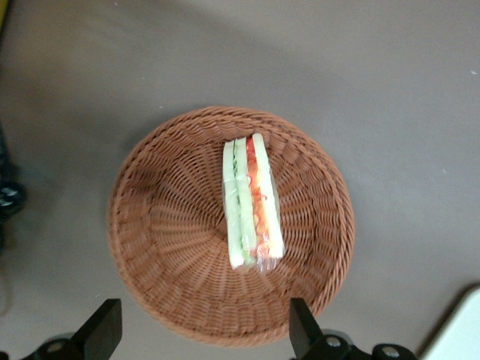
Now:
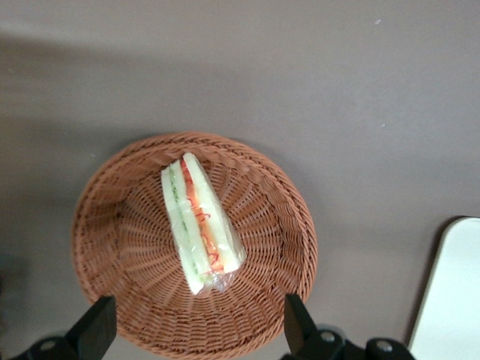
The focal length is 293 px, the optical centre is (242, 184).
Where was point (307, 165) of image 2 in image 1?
[359, 185]
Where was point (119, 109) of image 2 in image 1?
[202, 72]
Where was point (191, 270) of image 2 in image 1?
[236, 243]
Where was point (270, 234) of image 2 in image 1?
[302, 239]
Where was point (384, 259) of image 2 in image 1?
[401, 301]
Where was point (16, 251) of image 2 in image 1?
[52, 173]
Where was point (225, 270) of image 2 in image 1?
[270, 254]
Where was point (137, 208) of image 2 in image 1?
[185, 172]
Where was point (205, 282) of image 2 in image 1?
[246, 259]
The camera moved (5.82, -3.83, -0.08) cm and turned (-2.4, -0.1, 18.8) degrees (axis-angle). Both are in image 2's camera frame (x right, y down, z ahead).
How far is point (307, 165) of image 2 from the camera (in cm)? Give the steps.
Match in image 1: (359, 185)
Lens distortion: small
With the camera's turn undone = (359, 185) rotated by (2.4, 0.1, -18.8) degrees = (352, 135)
Parallax in x = 352 - 307 = 45 px
Pixels from centre = 352 - 242 = 110 px
Depth = (focal length * move right - pixels from centre * move ahead) / parallax = (293 * 5.82 - 110 * (-0.08)) / 45 = (1705.26 - (-8.8)) / 45 = 1714.06 / 45 = 38.1 cm
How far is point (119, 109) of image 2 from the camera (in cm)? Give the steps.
Match in image 1: (202, 72)
Lens distortion: small
With the camera's turn undone = (202, 72) rotated by (2.4, 0.1, -18.8) degrees = (165, 77)
Parallax in x = 165 - 119 = 46 px
Pixels from centre = 165 - 242 = -77 px
Depth = (focal length * move right - pixels from centre * move ahead) / parallax = (293 * 5.82 - (-77) * (-0.08)) / 46 = (1705.26 - 6.16) / 46 = 1699.1 / 46 = 36.9 cm
